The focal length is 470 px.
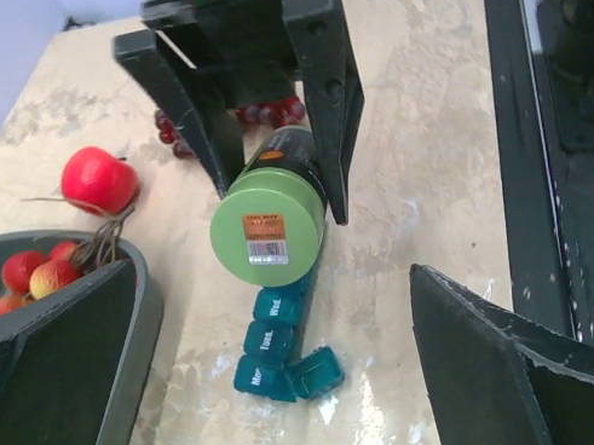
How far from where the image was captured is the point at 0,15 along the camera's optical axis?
720 millimetres

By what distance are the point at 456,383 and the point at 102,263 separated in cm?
38.6

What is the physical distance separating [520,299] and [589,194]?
107mm

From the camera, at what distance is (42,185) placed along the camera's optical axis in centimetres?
61.5

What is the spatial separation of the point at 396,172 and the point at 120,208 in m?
0.302

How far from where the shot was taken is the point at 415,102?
49.1cm

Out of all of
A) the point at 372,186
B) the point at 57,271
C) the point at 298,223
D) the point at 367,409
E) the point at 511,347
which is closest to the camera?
the point at 511,347

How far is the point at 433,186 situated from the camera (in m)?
0.437

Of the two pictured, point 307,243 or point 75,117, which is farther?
point 75,117

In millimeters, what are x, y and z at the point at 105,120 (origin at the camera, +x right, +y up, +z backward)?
(-263, 141, -641)

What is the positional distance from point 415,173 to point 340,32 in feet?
0.929

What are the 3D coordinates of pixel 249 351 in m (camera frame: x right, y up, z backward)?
(-0.038, -0.105, -0.389)

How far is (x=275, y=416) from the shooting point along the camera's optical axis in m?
0.382

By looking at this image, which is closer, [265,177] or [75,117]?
[265,177]

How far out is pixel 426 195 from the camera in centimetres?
43.5

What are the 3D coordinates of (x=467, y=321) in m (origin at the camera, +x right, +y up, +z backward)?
(0.037, -0.021, -0.102)

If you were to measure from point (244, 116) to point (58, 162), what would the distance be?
0.293m

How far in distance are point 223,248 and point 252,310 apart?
0.230 metres

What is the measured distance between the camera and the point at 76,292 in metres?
0.116

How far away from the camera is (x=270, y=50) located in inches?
8.74

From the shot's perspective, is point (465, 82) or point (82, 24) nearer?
point (465, 82)

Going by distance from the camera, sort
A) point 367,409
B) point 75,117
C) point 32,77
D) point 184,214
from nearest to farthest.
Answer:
point 367,409 < point 184,214 < point 75,117 < point 32,77

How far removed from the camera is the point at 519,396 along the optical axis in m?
0.080
